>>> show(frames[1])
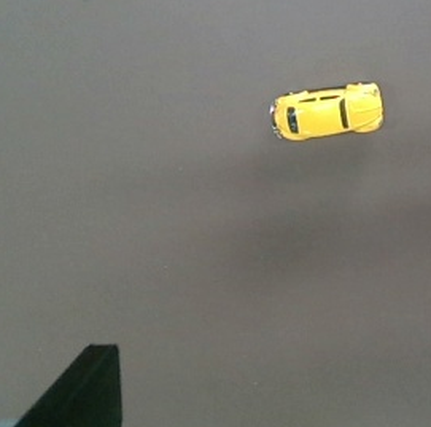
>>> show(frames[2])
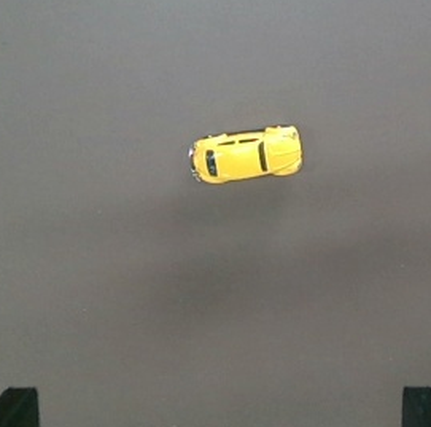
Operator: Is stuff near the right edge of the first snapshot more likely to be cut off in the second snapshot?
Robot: no
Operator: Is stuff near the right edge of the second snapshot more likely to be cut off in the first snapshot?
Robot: yes
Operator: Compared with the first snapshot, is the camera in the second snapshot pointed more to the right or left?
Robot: right
